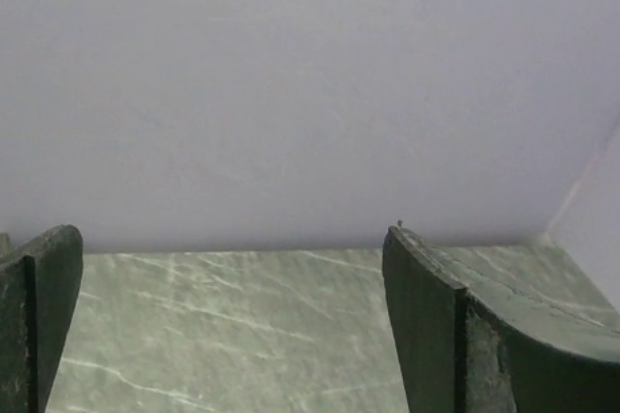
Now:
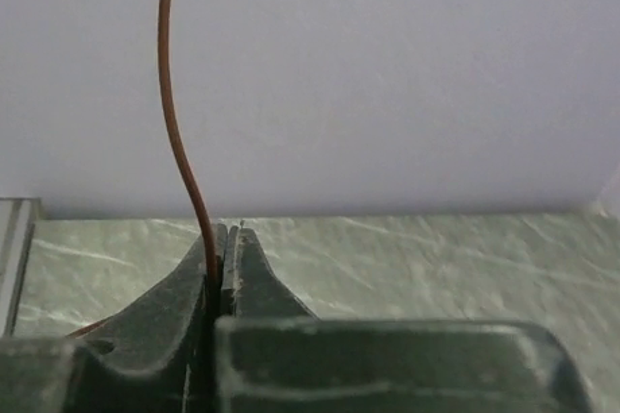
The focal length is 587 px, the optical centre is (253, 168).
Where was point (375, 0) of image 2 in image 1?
[329, 45]
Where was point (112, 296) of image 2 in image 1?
[79, 329]
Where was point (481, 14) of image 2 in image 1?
[428, 58]
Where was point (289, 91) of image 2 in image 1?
[250, 129]
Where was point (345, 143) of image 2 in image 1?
[305, 179]
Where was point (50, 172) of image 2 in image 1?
[19, 207]
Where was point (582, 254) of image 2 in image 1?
[531, 283]
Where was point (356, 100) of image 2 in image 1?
[314, 138]
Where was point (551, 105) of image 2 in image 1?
[497, 143]
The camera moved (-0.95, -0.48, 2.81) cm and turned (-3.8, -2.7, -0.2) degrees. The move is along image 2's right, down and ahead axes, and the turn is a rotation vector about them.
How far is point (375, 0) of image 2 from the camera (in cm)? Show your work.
In image 1: (329, 45)
Lens distortion: small
Corrected for the turn = (329, 45) rotated by (3.8, 2.7, 0.2) degrees = (359, 3)
Disparity in x = 359 - 375 = -16 px
Pixels from centre = 359 - 253 = 106 px
Depth = (focal length * move right - pixels from centre * move ahead) / disparity = (587 * (-0.95) - 106 * 2.81) / (-16) = (-557.65 - 297.86) / (-16) = -855.51 / (-16) = 53.5 cm
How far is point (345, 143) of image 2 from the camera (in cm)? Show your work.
In image 1: (305, 179)
Lens distortion: small
Corrected for the turn = (305, 179) rotated by (3.8, 2.7, 0.2) degrees = (333, 140)
Disparity in x = 333 - 345 = -12 px
Pixels from centre = 333 - 253 = 80 px
Depth = (focal length * move right - pixels from centre * move ahead) / disparity = (587 * (-0.95) - 80 * 2.81) / (-12) = (-557.65 - 224.8) / (-12) = -782.45 / (-12) = 65.2 cm
